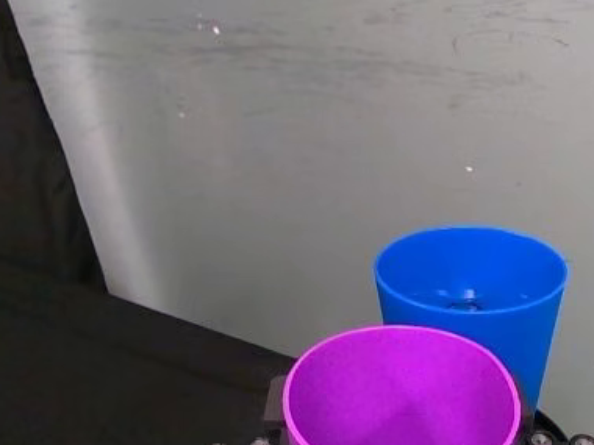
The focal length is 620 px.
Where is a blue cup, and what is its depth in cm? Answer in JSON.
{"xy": [479, 283], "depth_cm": 22.8}
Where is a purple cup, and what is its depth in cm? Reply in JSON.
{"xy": [402, 412], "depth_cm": 16.0}
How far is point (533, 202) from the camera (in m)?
0.62
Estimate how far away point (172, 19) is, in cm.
77.0
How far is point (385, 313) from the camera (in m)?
0.21
